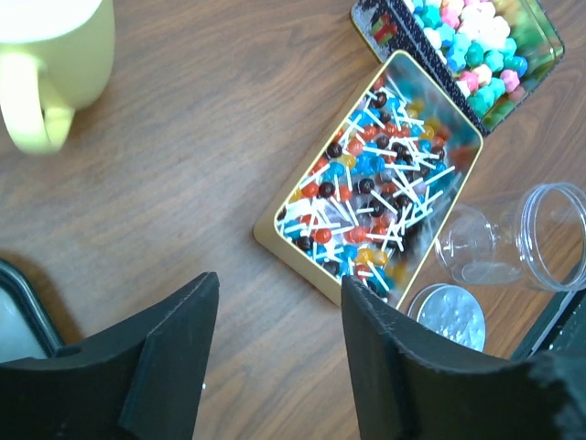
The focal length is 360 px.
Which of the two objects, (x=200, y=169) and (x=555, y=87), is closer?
(x=200, y=169)

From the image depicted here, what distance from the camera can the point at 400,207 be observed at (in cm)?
31.2

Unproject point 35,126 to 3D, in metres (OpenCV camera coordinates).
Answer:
(-0.113, -0.042, 0.152)

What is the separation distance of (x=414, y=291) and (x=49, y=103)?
0.31 meters

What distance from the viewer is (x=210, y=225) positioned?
263 mm

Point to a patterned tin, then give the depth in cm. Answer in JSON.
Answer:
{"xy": [412, 47], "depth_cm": 30.6}

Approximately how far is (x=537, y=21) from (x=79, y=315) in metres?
0.50

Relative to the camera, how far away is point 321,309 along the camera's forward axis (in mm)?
290

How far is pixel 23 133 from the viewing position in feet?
0.50

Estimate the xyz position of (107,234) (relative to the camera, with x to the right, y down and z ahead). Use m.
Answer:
(-0.128, 0.008, 0.237)

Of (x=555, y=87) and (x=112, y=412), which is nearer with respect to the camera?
(x=112, y=412)

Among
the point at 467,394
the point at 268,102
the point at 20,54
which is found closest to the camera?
the point at 467,394

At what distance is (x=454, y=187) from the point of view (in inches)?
11.96

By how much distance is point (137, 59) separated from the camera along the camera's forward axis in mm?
257

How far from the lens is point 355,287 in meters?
0.12

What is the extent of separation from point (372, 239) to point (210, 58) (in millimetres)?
196

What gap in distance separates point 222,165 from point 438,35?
254mm

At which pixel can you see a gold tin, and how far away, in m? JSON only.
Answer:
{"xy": [291, 262], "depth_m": 0.266}

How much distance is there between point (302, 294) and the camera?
0.935 ft
